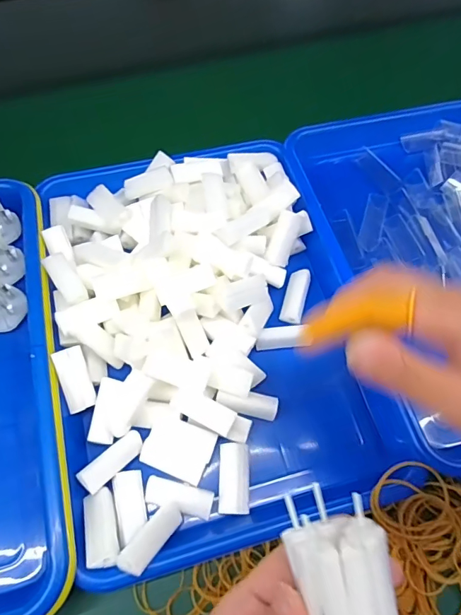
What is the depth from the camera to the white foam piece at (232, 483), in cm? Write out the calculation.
Edge pixels: (233, 442), (233, 515)
True size across the view ~ 5.0 cm
Size in pixels = 515 - 442 = 73 px
Focal length ~ 440 px
Distance = focal length * true size / size in pixels = 440 * 5.0 / 73 = 30.1 cm
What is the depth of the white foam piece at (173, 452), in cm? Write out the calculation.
Edge pixels: (148, 435), (209, 462)
True size across the view ~ 4.8 cm
Size in pixels = sqrt((209 - 148)**2 + (462 - 435)**2) = 67 px
Distance = focal length * true size / size in pixels = 440 * 4.8 / 67 = 31.5 cm
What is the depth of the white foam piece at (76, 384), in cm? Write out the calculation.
Edge pixels: (64, 349), (85, 410)
True size across the view ~ 4.7 cm
Size in pixels = sqrt((85 - 64)**2 + (410 - 349)**2) = 65 px
Distance = focal length * true size / size in pixels = 440 * 4.7 / 65 = 31.8 cm
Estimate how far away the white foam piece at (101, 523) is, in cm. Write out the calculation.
Edge pixels: (99, 490), (103, 568)
True size across the view ~ 4.9 cm
Size in pixels = sqrt((103 - 99)**2 + (568 - 490)**2) = 78 px
Distance = focal length * true size / size in pixels = 440 * 4.9 / 78 = 27.6 cm
